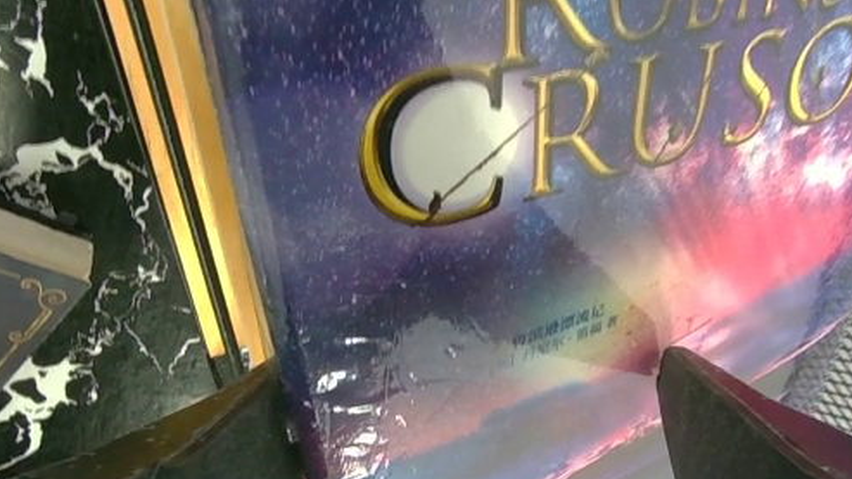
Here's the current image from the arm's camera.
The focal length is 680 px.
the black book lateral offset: left: 17.8 cm
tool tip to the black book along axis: 8.0 cm
